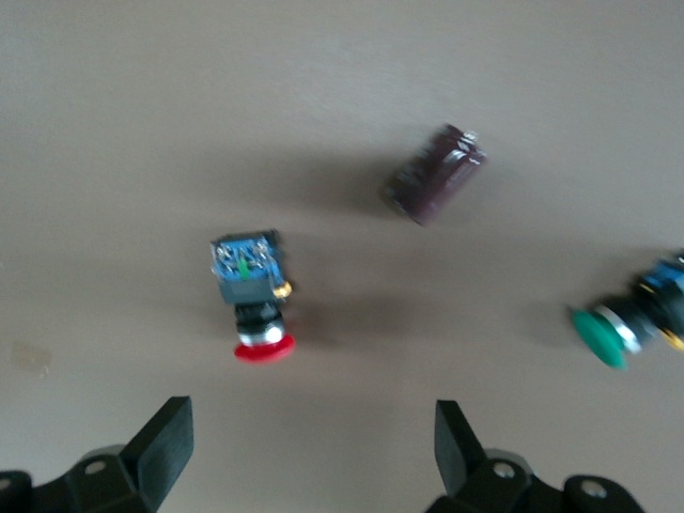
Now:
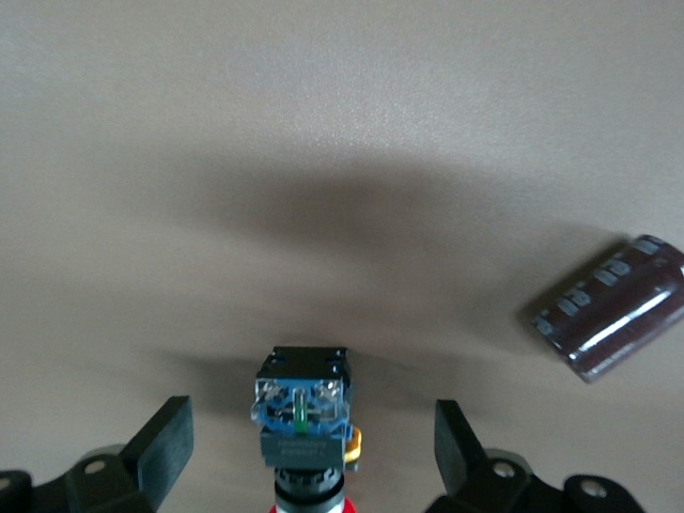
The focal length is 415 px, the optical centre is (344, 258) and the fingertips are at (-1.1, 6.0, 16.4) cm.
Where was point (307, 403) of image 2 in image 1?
[246, 258]
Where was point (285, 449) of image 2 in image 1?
[235, 290]
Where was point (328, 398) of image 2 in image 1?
[259, 252]
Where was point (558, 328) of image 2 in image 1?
[397, 191]
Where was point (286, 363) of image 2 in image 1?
[231, 236]
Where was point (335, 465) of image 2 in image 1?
[269, 299]
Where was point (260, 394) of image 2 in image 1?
[215, 255]
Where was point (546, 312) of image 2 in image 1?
[391, 183]
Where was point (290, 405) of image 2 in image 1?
[235, 260]
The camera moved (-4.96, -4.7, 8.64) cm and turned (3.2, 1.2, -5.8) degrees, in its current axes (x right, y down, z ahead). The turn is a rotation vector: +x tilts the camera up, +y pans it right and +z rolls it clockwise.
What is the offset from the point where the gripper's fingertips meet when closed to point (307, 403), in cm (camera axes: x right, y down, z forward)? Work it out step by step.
Same point in image 1: (246, 258)
Lens distortion: small
Corrected for the turn = (246, 258) rotated by (-3.2, -1.2, 5.8) degrees = (236, 271)
Parallax in y = 271 − 403 = -132 px
Pixels from centre = 271 − 258 = 13 px
Depth = (focal length × move down − pixels from centre × move ahead) / parallax = (415 × (-4.7) − 13 × 8.64) / (-132) = (-1950.5 − 112.32) / (-132) = -2062.82 / (-132) = 15.6 cm
Right of the camera = (x − centre x) × depth / focal length = (307 − 344) × 15.6 / 415 = -1.4 cm
Down from the camera = (y − centre y) × depth / focal length = (403 − 258) × 15.6 / 415 = 5.5 cm
From the fingertips = (right, down, depth) − fingertips = (-1.4, 5.5, 15.6) − (-1.1, 6.0, 16.4) = (-0.3, -0.5, -0.8) cm
If I closed now, would that point be between the fingertips? yes
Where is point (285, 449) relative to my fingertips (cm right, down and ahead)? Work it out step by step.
Same point in image 1: (235, 290)
Lens distortion: small
Corrected for the turn = (235, 290) rotated by (-3.2, -1.2, 5.8) degrees = (221, 302)
Parallax in y = 302 − 449 = -147 px
Pixels from centre = 302 − 258 = 44 px
Depth = (focal length × move down − pixels from centre × move ahead) / parallax = (415 × (-4.7) − 44 × 8.64) / (-147) = (-1950.5 − 380.16) / (-147) = -2330.66 / (-147) = 15.9 cm
Right of the camera = (x − centre x) × depth / focal length = (285 − 344) × 15.9 / 415 = -2.3 cm
Down from the camera = (y − centre y) × depth / focal length = (449 − 258) × 15.9 / 415 = 7.3 cm
From the fingertips = (right, down, depth) − fingertips = (-2.3, 7.3, 15.9) − (-1.1, 6.0, 16.4) = (-1.2, 1.3, -0.5) cm
If I closed now, would that point be between the fingertips? maybe
